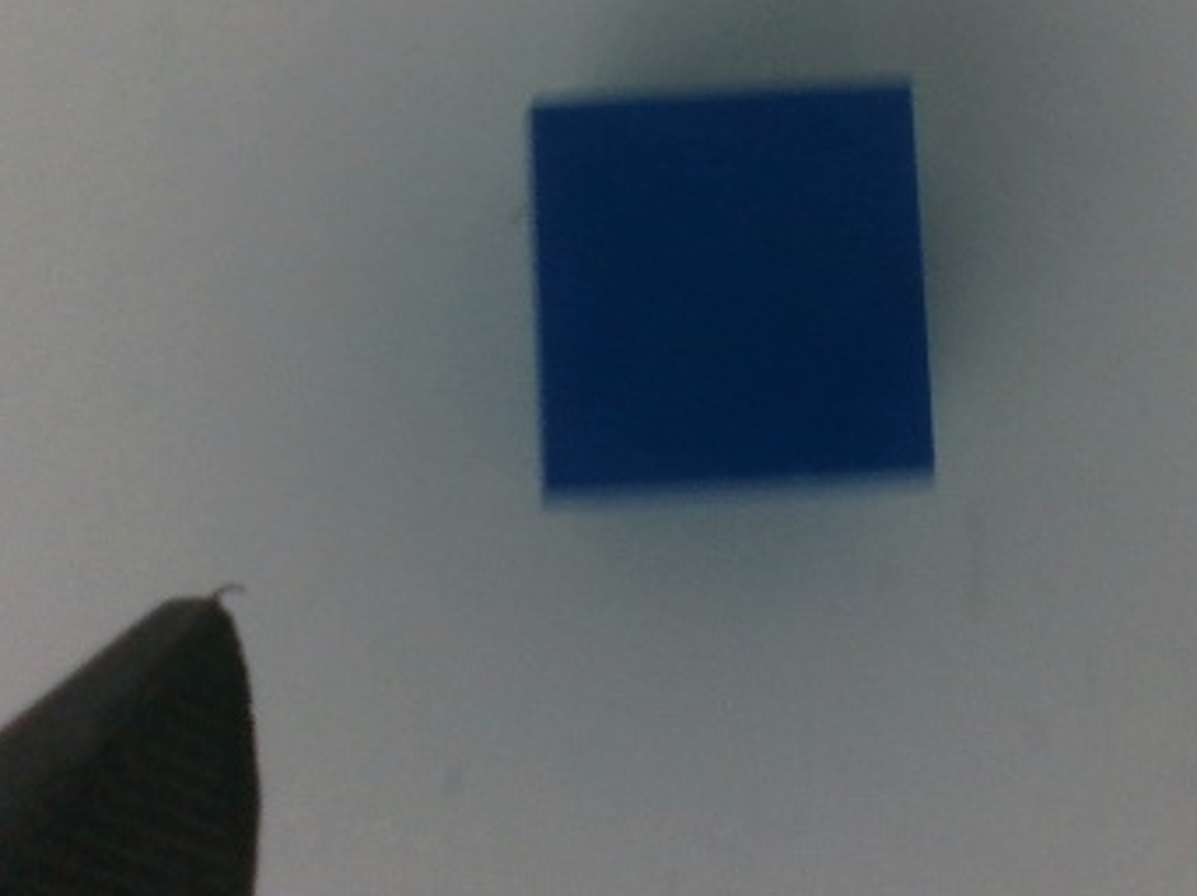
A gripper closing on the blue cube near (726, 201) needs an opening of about 49 mm.
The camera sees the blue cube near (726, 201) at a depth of 202 mm.
